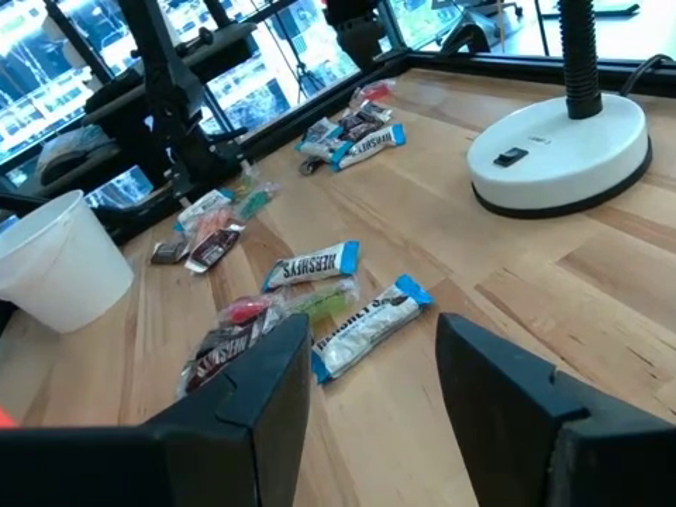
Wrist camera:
1. How far is the surface at <355, 109> from where the picture was taken?
673 millimeters
2. Between the surface at <168, 203> and the surface at <375, 113>, how far is it?
349 millimeters
3. Please determine how far apart the surface at <355, 109> and the surface at <321, 59> are.
3039 millimeters
4. What's the length of the vector from the surface at <449, 138> to the surface at <66, 78>?
3615 millimeters
5. Give me the depth of the surface at <375, 113>.
601 millimeters
6. From the camera's point of view, is the surface at <66, 78> more than 5000 millimeters away? Return a boolean.
False
7. the camera and the surface at <321, 59> more than 8000 millimeters apart? Return a boolean.
False
